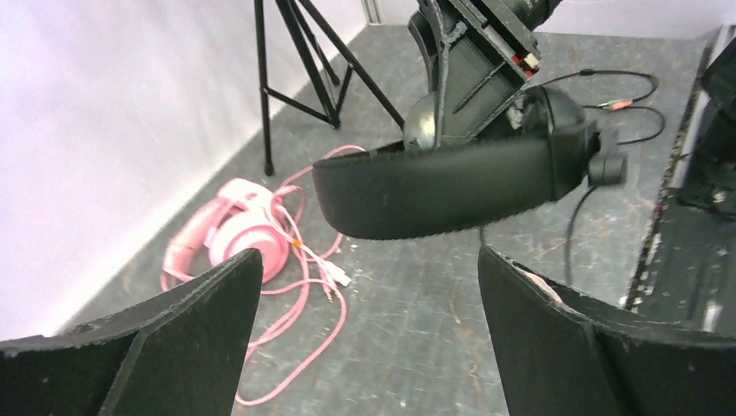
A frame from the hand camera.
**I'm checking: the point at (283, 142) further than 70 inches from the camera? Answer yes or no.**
no

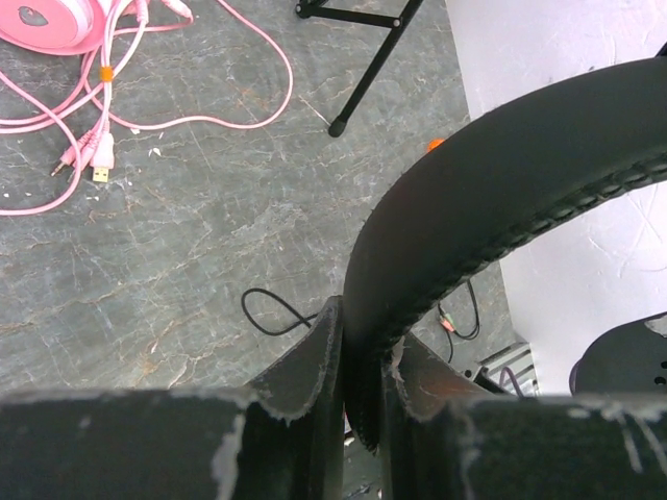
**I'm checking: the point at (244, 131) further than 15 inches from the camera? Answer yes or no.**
yes

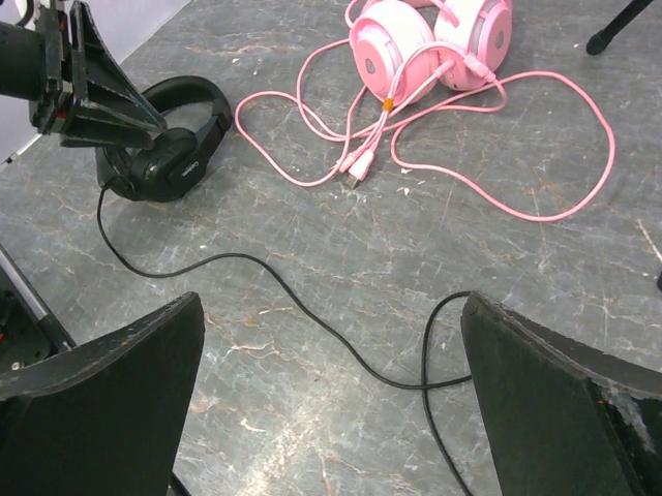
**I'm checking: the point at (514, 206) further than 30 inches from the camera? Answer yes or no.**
no

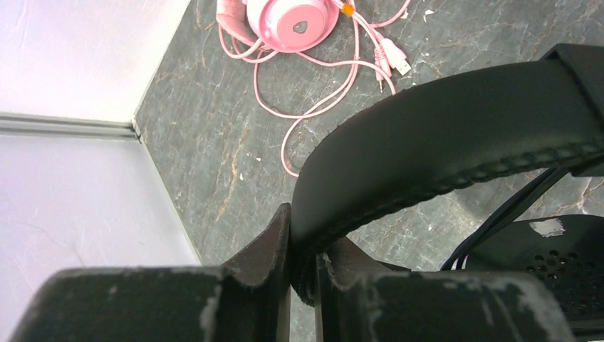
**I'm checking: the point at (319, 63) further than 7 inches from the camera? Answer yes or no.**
yes

